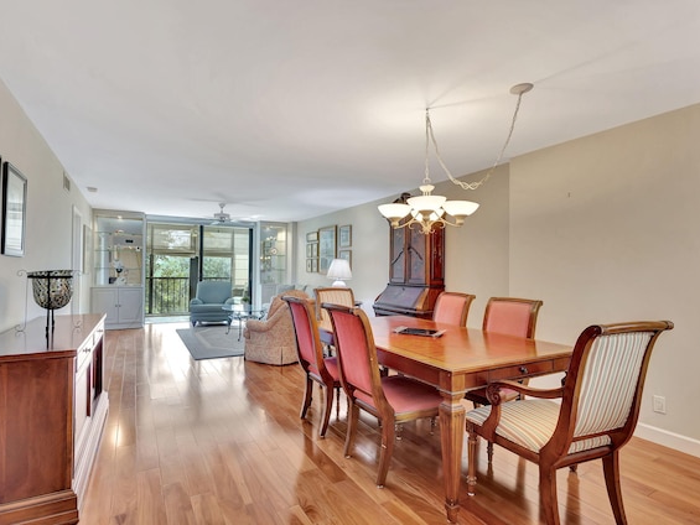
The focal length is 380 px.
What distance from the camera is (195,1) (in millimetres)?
1568

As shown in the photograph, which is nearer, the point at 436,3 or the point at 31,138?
the point at 436,3

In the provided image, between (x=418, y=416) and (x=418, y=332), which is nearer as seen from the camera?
(x=418, y=416)

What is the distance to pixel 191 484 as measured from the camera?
6.90ft

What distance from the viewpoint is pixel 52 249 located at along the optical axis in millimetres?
3627

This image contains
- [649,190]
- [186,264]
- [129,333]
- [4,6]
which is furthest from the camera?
[186,264]

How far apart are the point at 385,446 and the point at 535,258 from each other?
240 centimetres

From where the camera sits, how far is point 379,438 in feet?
9.09

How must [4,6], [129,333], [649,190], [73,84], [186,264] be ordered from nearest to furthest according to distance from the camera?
[4,6]
[73,84]
[649,190]
[129,333]
[186,264]

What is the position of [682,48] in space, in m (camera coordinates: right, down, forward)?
(1.67, -1.08, 1.98)

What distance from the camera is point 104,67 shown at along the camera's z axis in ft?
6.79

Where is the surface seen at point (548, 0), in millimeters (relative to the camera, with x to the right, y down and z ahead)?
(816, -1082, 1601)

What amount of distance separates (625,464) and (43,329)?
3.82 meters

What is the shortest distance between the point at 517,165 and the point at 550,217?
0.64 meters

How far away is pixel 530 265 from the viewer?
12.1ft

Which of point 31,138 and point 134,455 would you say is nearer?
point 134,455

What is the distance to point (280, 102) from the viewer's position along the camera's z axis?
2.53 m

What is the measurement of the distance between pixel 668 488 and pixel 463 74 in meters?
2.63

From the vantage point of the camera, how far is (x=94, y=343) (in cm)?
255

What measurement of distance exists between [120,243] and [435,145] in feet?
21.5

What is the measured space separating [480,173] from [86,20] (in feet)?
12.2

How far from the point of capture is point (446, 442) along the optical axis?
1917 mm

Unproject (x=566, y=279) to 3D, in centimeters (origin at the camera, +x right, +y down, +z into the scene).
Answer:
(189, 15, 339)
